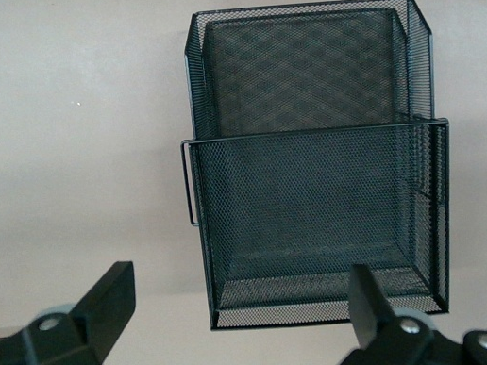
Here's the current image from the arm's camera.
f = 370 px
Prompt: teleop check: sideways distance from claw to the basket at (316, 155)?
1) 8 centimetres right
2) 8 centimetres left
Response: 1) 8 centimetres right

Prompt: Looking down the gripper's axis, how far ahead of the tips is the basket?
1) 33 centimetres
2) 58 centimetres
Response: 1) 33 centimetres

